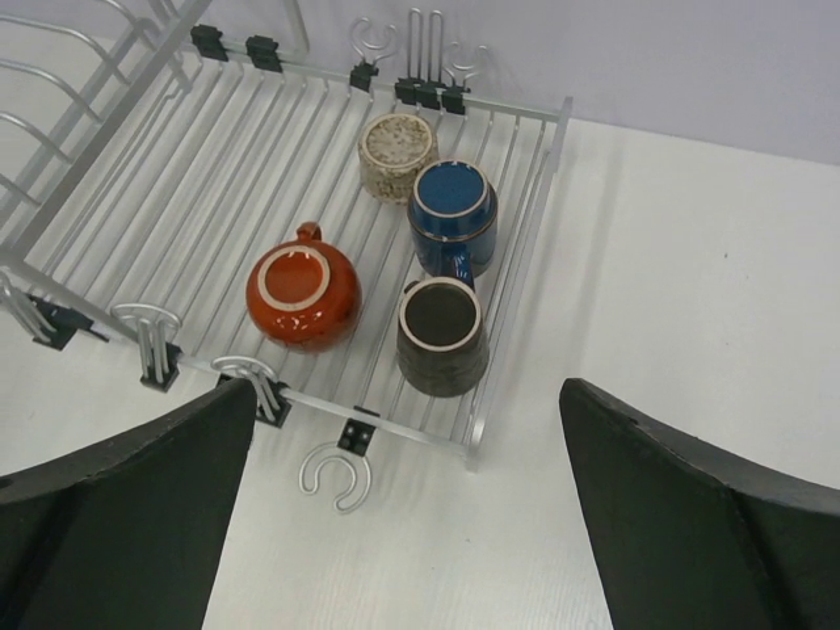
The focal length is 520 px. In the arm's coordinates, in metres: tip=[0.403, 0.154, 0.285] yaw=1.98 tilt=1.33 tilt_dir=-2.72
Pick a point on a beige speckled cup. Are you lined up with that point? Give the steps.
Beige speckled cup: at (398, 145)
Where the gripper would land if lowered vertically: (430, 499)
Error right in the image ≈ -0.021 m
Error up in the image ≈ 0.265 m
Image right, in the arm's axes = (cos(yaw), sin(yaw)) = (cos(1.98), sin(1.98)) = (-0.398, 0.917)
Image up, in the arm's axes = (-sin(yaw), cos(yaw)) = (-0.917, -0.398)
Move = error right · image right + error up · image up = -0.021 · (-0.398, 0.917) + 0.265 · (-0.917, -0.398) = (-0.235, -0.125) m
New position = tip + move = (0.403, 0.154) + (-0.235, -0.125) = (0.168, 0.029) m
Distance to move = √((-0.235)² + (-0.125)²) = 0.266 m
Lined up (within 0.02 m)? 0.266 ≥ 0.02, so no
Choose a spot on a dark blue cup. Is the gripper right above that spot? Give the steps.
Dark blue cup: at (453, 204)
Where the gripper would land if lowered vertically: (430, 499)
Error right in the image ≈ 0.020 m
Error up in the image ≈ 0.171 m
Image right, in the arm's axes = (cos(yaw), sin(yaw)) = (cos(1.98), sin(1.98)) = (-0.398, 0.917)
Image up, in the arm's axes = (-sin(yaw), cos(yaw)) = (-0.917, -0.398)
Move = error right · image right + error up · image up = 0.020 · (-0.398, 0.917) + 0.171 · (-0.917, -0.398) = (-0.165, -0.050) m
New position = tip + move = (0.403, 0.154) + (-0.165, -0.050) = (0.238, 0.104) m
Distance to move = √((-0.165)² + (-0.050)²) = 0.172 m
Lined up (within 0.02 m)? 0.172 ≥ 0.02, so no
